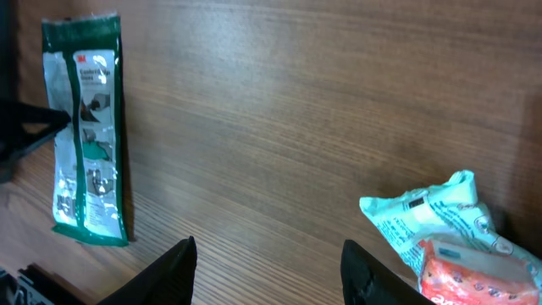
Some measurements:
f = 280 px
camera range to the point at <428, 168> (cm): 21
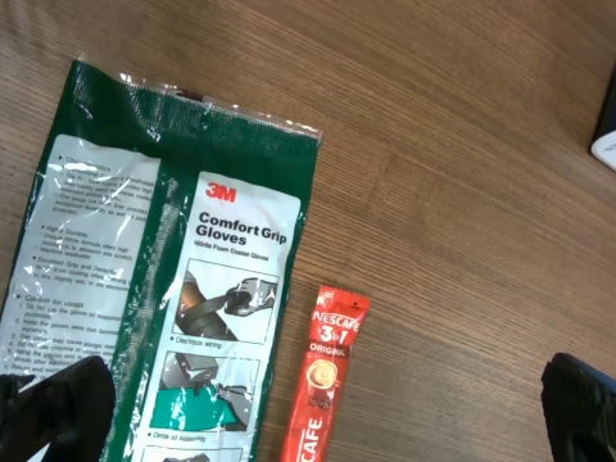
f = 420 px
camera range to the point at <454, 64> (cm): 29
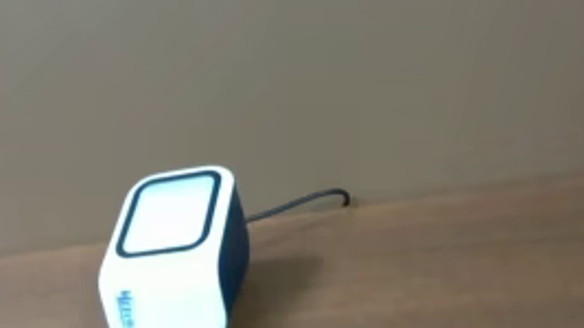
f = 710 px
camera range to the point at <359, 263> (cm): 53
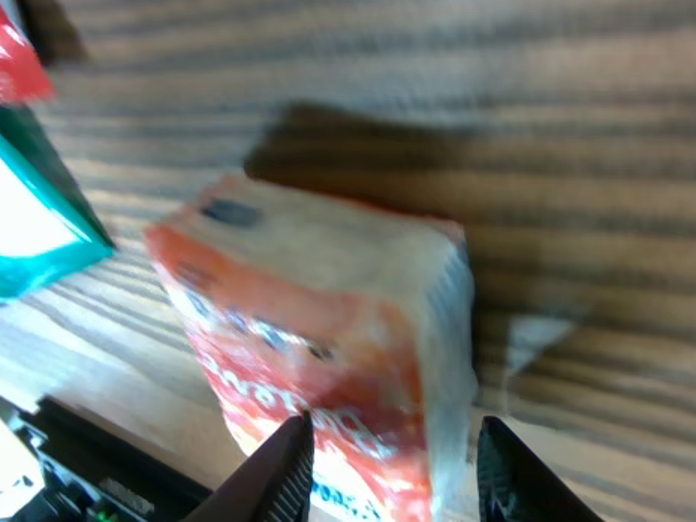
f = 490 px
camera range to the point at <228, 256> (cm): 8
